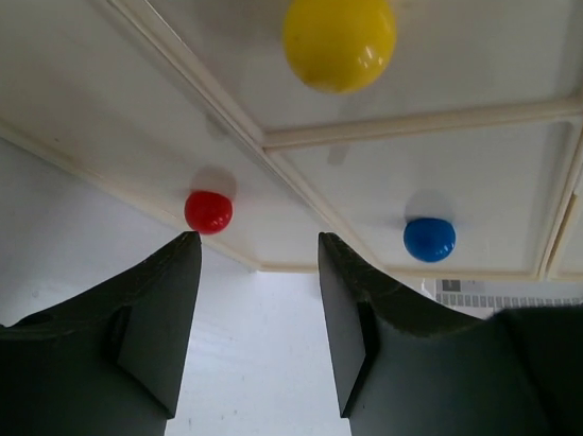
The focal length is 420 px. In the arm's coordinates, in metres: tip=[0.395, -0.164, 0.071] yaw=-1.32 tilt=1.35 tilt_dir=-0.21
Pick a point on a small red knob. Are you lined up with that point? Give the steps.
Small red knob: pixel (209, 210)
Where the gripper would land if it went straight down: (127, 245)
Gap right in the picture: about 0.000 m
Gap up in the picture: about 0.011 m
Picture right, in the arm's axes = (cos(yaw), sin(yaw)) = (cos(-1.32), sin(-1.32)) = (0.248, -0.969)
Picture up, in the arm's axes = (-sin(yaw), cos(yaw)) = (0.969, 0.248)
Move = gap right * picture right + gap up * picture up = 0.000 * (0.248, -0.969) + 0.011 * (0.969, 0.248) = (0.011, 0.003) m
Target = tip + move = (0.395, -0.164) + (0.011, 0.003) = (0.406, -0.161) m
Distance to move = sqrt(0.011^2 + 0.003^2) = 0.011 m
Lined up (within 0.02 m)? 0.011 < 0.02, so yes
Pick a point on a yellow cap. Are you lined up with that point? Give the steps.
Yellow cap: pixel (339, 23)
Where the gripper would land if it went straight down: (127, 245)
Gap right in the picture: about -0.073 m (measured parallel to the ground, though from here the point appears right of the landing spot)
Gap up in the picture: about 0.027 m
Picture right, in the arm's axes = (cos(yaw), sin(yaw)) = (cos(-1.32), sin(-1.32)) = (0.248, -0.969)
Picture up, in the arm's axes = (-sin(yaw), cos(yaw)) = (0.969, 0.248)
Move = gap right * picture right + gap up * picture up = -0.073 * (0.248, -0.969) + 0.027 * (0.969, 0.248) = (0.008, 0.077) m
Target = tip + move = (0.395, -0.164) + (0.008, 0.077) = (0.403, -0.087) m
Distance to move = sqrt(0.008^2 + 0.077^2) = 0.077 m
Lined up (within 0.02 m)? 0.077 >= 0.02, so no
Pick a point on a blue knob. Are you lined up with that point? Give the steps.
Blue knob: pixel (429, 236)
Where the gripper would land if it went straight down: (127, 245)
Gap right in the picture: about 0.034 m
Gap up in the picture: about 0.001 m
Picture right, in the arm's axes = (cos(yaw), sin(yaw)) = (cos(-1.32), sin(-1.32)) = (0.248, -0.969)
Picture up, in the arm's axes = (-sin(yaw), cos(yaw)) = (0.969, 0.248)
Move = gap right * picture right + gap up * picture up = 0.034 * (0.248, -0.969) + 0.001 * (0.969, 0.248) = (0.009, -0.033) m
Target = tip + move = (0.395, -0.164) + (0.009, -0.033) = (0.404, -0.197) m
Distance to move = sqrt(0.009^2 + (-0.033)^2) = 0.034 m
Lined up (within 0.02 m)? 0.034 >= 0.02, so no
